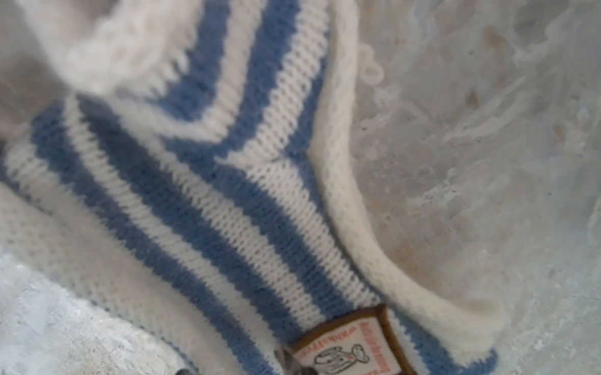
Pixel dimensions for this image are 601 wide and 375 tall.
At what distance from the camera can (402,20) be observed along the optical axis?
108mm

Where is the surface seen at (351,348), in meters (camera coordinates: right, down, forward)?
(0.013, 0.043, 0.101)

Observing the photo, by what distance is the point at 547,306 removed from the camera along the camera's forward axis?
171 millimetres

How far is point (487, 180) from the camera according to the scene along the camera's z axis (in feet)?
0.451

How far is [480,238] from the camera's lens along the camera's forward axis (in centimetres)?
14.5

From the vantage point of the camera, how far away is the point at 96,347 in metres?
0.102

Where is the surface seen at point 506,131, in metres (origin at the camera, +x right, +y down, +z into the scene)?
(0.069, -0.018, 0.134)

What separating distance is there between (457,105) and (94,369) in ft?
0.478

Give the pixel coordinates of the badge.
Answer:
(350,356)

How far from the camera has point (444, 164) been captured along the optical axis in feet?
0.423

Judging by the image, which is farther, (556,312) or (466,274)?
(556,312)

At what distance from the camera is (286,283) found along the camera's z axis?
9.5 centimetres

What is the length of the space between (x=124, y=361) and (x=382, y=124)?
0.113 meters

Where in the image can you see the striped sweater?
[218,182]

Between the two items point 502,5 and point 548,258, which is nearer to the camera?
point 502,5

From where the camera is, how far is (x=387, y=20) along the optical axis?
10.6 centimetres

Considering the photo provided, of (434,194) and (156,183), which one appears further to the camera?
(434,194)

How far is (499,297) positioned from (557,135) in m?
0.063
